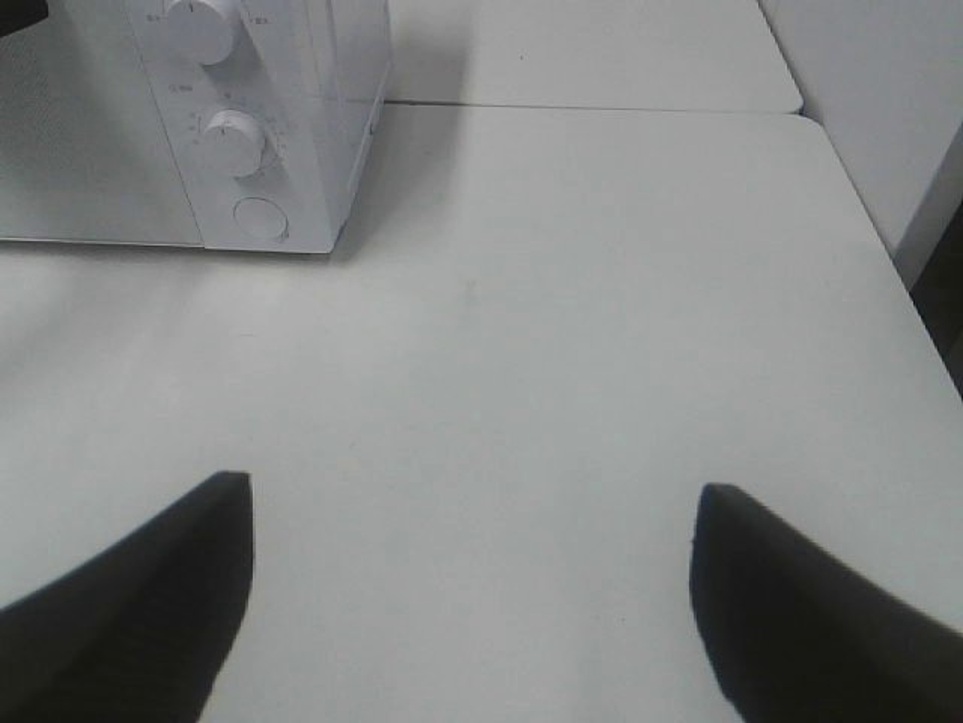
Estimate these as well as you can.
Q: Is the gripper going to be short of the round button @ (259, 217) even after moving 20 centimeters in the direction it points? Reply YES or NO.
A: YES
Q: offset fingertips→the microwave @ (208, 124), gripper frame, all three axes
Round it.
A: 16 centimeters to the left, 3 centimeters up, 38 centimeters forward
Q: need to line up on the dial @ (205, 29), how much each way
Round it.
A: 14 centimeters to the left, 8 centimeters up
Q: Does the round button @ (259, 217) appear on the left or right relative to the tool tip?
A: left
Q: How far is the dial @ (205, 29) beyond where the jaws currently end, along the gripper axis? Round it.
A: 34 centimeters
